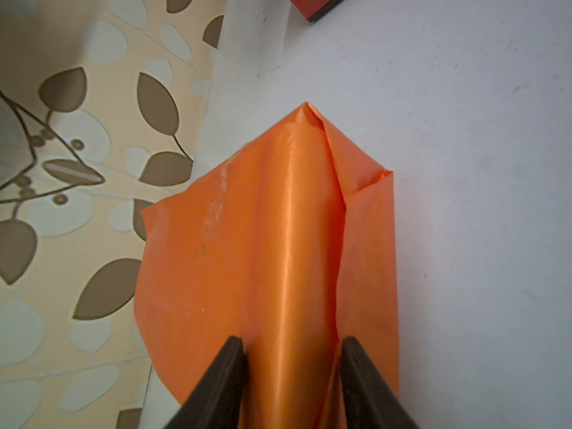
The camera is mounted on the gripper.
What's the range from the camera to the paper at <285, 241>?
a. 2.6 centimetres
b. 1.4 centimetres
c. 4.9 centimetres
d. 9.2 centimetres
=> d
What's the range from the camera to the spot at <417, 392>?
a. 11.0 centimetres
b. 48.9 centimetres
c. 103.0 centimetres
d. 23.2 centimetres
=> a
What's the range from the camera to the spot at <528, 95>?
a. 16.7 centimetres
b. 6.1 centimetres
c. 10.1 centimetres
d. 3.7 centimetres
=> c
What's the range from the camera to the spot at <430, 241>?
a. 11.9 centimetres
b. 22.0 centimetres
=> a
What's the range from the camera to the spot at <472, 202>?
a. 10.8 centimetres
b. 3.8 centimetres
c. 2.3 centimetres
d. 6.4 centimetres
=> a
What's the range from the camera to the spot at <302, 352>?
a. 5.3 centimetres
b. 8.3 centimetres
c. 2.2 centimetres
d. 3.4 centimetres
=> b
